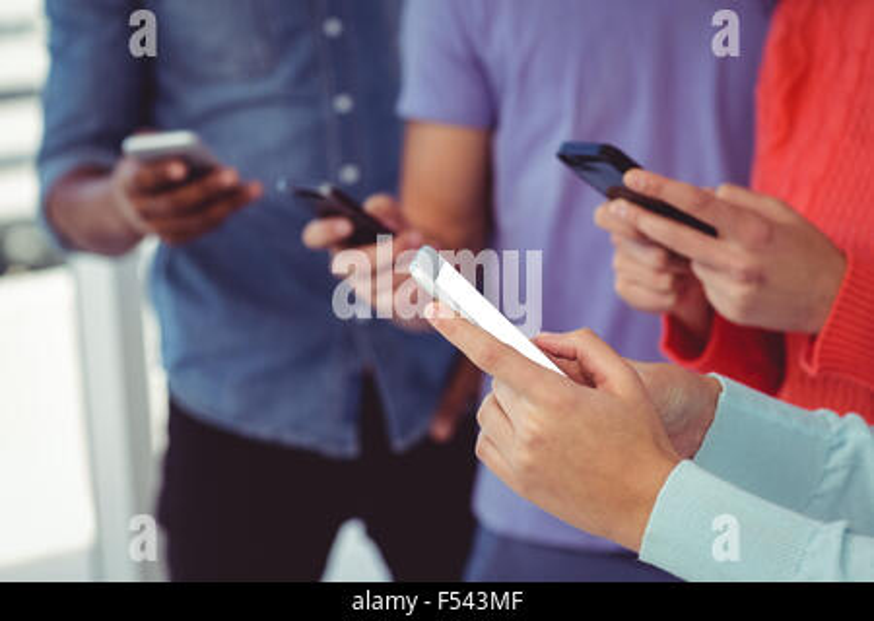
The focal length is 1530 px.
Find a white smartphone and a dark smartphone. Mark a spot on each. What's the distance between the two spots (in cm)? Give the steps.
White smartphone: at (470, 303), depth: about 92.8 cm
Dark smartphone: at (610, 179), depth: about 115.8 cm
Gap in the image plane: about 14.7 cm
Depth gap = 115.8 - 92.8 = 23.0 cm
Straight-line distance = sqrt(gap in the image plane^2 + depth gap^2) = sqrt(14.7^2 + 23.0^2) = 27.3 cm
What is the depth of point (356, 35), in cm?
154.4
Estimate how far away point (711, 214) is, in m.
1.13
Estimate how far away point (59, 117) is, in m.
1.53
